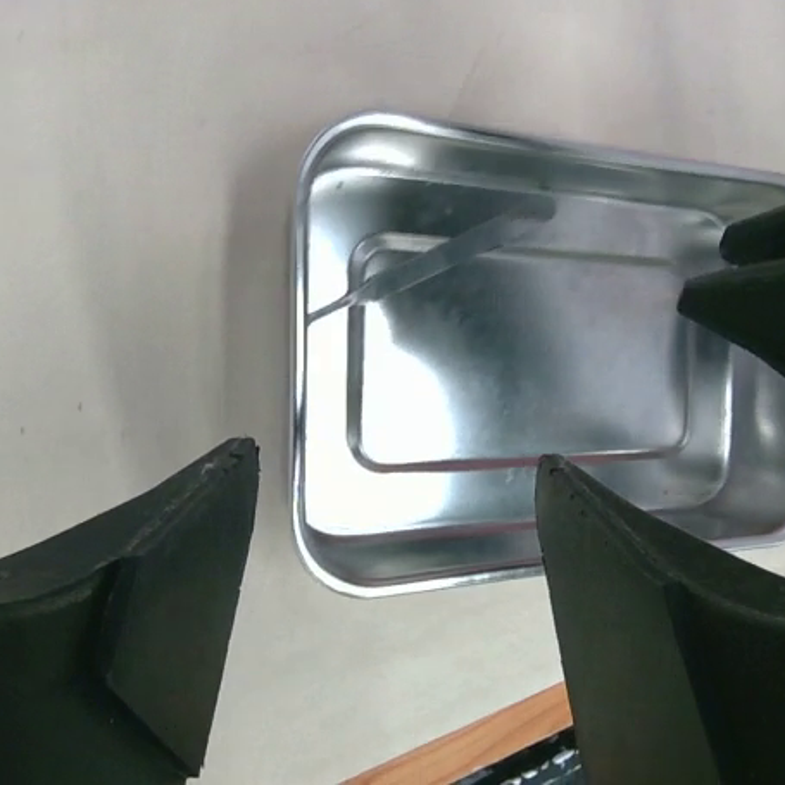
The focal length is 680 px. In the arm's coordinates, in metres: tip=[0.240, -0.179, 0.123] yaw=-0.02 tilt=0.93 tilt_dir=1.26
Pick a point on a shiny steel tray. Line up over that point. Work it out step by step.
Shiny steel tray: at (549, 344)
Spot straight below the gripper: (317, 435)
Gap right in the image ≈ 0.112 m
Gap up in the image ≈ 0.035 m
Image right, in the arm's axes = (cos(yaw), sin(yaw)) = (cos(-0.02), sin(-0.02)) = (1.000, -0.020)
Image up, in the arm's axes = (-sin(yaw), cos(yaw)) = (0.020, 1.000)
Move = gap right × image right + gap up × image up = 0.112 × (1.000, -0.020) + 0.035 × (0.020, 1.000) = (0.113, 0.033) m
Target = tip + move = (0.240, -0.179) + (0.113, 0.033) = (0.353, -0.146) m
Length of the move = √(0.113² + 0.033²) = 0.118 m
Already lined up (within 0.02 m)? 0.118 ≥ 0.02, so no
